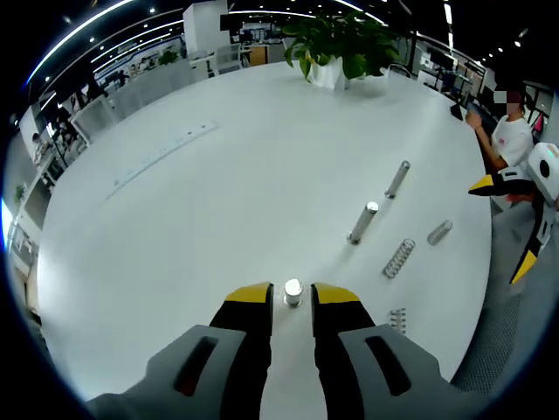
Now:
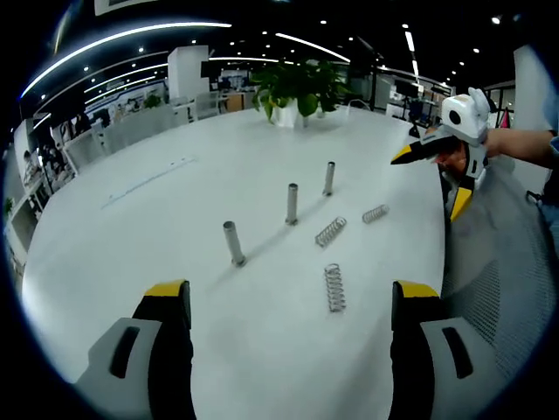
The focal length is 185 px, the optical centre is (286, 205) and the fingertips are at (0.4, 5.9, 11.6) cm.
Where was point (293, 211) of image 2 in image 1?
[360, 231]
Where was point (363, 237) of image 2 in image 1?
[429, 264]
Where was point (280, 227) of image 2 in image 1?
[342, 248]
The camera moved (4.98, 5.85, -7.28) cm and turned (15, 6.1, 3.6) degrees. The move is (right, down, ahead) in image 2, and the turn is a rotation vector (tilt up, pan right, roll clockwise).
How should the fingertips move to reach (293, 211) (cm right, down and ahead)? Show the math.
Same point in image 1: (360, 231)
Lens distortion: small
Corrected for the turn = (360, 231) rotated by (-15, -6.1, -3.6) degrees = (345, 277)
Shift in y = 277 - 211 = 66 px
Pixels from centre = 277 - 205 = 72 px
Depth = (focal length * move down - pixels from centre * move ahead) / shift = (185 * 5.85 - 72 * (-7.28)) / 66 = (1082.25 - (-524.16)) / 66 = 1606.41 / 66 = 24.3 cm
Right of the camera = (x - centre x) * depth / focal length = (293 - 286) * 24.3 / 185 = 0.9 cm
Down from the camera = (y - centre y) * depth / focal length = (211 - 205) * 24.3 / 185 = 0.8 cm
Offset = (right, down, depth) - fingertips = (0.9, 0.8, 24.3) - (0.4, 5.9, 11.6) = (0.5, -5.1, 12.7) cm
Would the fingertips close on that exact spot? no
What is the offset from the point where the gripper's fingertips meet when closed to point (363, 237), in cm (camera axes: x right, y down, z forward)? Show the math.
Same point in image 1: (429, 264)
Lens distortion: too large to triangulate
Depth ≈ 23.1 cm
Right of the camera ≈ 10.4 cm
Down from the camera ≈ 4.3 cm
Offset = (right, down, depth) - fingertips = (10.4, 4.3, 23.1) - (0.4, 5.9, 11.6) = (10.0, -1.6, 11.5) cm
Would the fingertips close on that exact spot? no
